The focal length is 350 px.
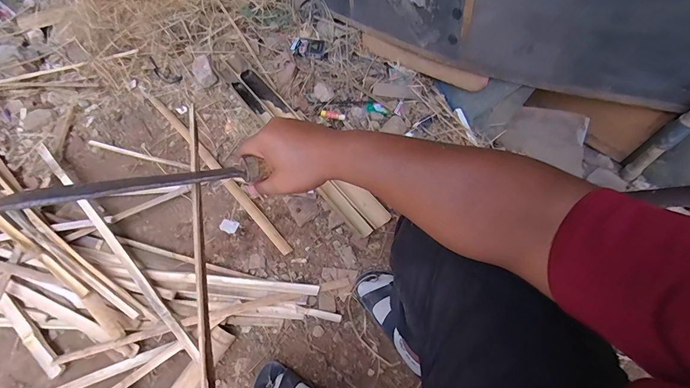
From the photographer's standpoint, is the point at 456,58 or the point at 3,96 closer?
the point at 456,58

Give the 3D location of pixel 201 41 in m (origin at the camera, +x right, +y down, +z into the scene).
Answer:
(-0.503, -0.536, 1.220)

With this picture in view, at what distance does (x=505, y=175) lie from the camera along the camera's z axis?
0.303 m

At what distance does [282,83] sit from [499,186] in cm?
91.9

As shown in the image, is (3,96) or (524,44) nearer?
(524,44)

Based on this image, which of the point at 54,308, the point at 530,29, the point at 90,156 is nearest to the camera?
the point at 530,29

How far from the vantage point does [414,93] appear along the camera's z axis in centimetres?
99.8

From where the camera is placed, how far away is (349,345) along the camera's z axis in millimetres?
749

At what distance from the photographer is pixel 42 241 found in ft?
2.802

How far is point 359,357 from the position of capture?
28.60 inches

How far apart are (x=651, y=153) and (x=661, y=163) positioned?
0.057 meters

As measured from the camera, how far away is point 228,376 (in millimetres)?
753

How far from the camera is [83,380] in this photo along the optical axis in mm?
750

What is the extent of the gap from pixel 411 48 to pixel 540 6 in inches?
14.05

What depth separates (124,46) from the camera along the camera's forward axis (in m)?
1.206

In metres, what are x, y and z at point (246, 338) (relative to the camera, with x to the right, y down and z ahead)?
(-0.220, 0.322, 0.775)

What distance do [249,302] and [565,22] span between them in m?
0.867

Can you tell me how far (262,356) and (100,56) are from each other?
1.121 meters

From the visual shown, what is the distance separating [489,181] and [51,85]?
1454 mm

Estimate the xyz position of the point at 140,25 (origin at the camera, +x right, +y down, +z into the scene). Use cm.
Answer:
(-69.1, -57.1, 118.0)

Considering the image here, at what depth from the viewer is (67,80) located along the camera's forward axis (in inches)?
46.40

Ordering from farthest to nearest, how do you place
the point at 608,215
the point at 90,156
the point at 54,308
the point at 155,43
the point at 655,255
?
the point at 155,43 → the point at 90,156 → the point at 54,308 → the point at 608,215 → the point at 655,255

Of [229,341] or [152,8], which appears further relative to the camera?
[152,8]
